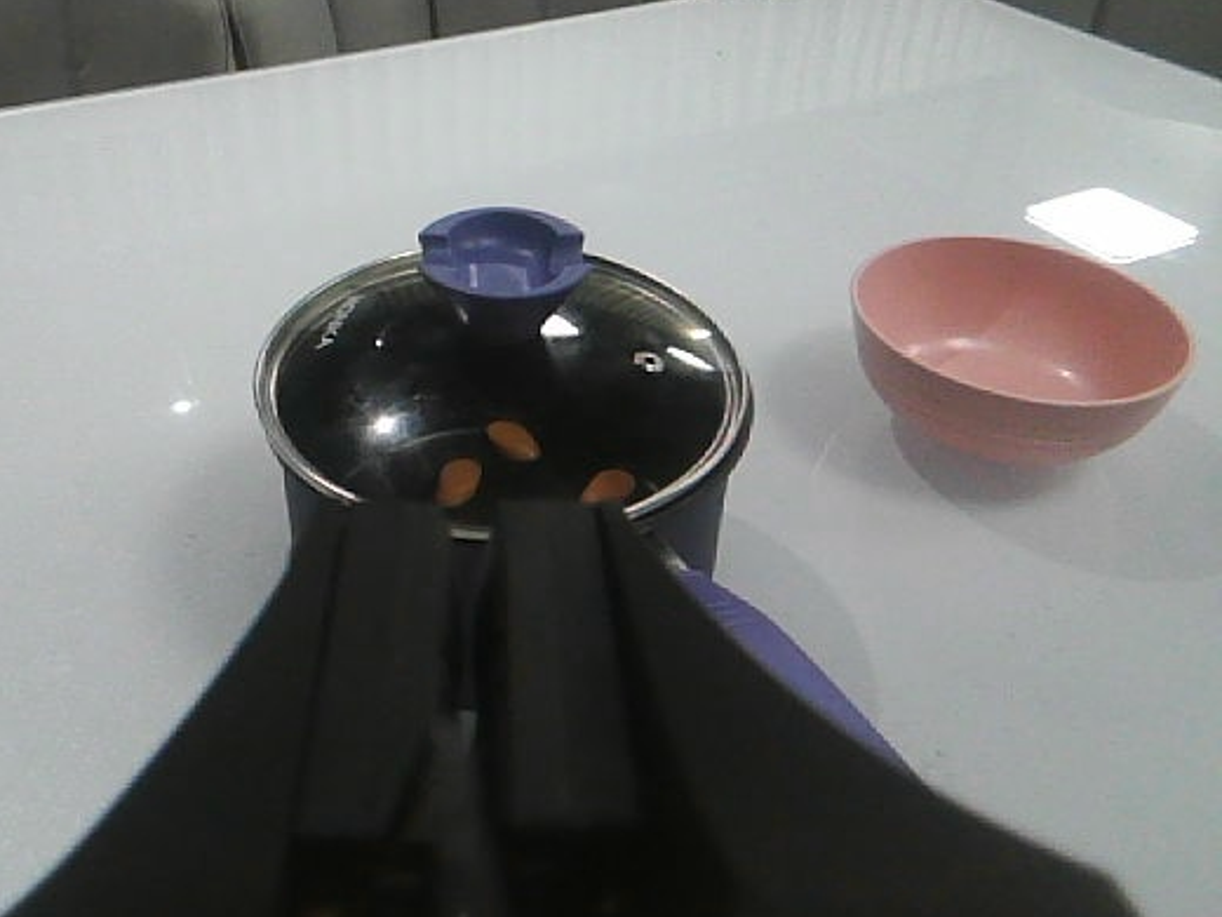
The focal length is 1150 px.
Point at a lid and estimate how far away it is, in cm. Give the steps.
Location: (405, 398)
Edges: (260, 403), (726, 340)
Apparent size = √((726 - 260)² + (403 - 340)²) = 470 px
Physical size ≈ 16.8 cm
Depth = focal length · physical size / apparent size = 1150 · 16.8 / 470 = 41.1 cm
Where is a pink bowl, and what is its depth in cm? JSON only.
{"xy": [1021, 351], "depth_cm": 54.4}
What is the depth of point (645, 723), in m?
0.082
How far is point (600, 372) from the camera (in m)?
0.404
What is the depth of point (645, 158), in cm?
76.7
